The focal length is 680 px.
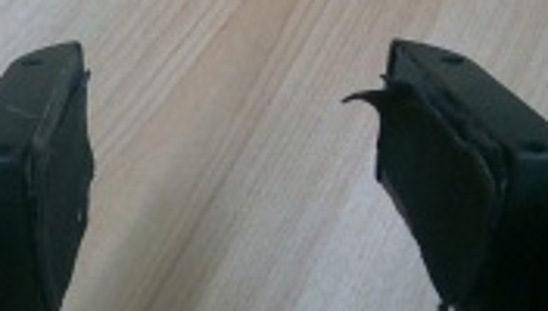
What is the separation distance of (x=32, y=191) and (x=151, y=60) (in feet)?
0.284

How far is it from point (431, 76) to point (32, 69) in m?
0.058

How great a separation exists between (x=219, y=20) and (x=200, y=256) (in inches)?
2.31

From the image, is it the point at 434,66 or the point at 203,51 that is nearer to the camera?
the point at 434,66

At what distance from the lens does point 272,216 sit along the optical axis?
15.7 cm

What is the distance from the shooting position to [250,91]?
0.164 metres

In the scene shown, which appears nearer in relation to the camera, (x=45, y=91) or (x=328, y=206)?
(x=45, y=91)

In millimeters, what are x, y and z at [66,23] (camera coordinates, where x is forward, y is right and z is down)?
(157, -50, -32)

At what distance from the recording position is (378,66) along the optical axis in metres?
0.174

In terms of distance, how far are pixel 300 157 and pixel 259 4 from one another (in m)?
0.041

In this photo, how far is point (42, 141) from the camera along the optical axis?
80 millimetres

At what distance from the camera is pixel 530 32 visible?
18.8cm

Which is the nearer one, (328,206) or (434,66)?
(434,66)

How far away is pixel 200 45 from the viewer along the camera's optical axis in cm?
16.4

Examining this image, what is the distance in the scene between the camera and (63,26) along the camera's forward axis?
15.7 cm

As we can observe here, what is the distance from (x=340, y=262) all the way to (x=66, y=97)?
0.085m

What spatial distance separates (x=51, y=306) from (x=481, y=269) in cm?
5.3

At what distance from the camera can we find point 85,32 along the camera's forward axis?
157 millimetres

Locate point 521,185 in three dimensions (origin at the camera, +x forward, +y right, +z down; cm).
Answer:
(7.9, 2.7, 0.3)

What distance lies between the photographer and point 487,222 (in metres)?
0.082

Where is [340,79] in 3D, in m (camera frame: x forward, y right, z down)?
(0.171, 0.016, -0.019)
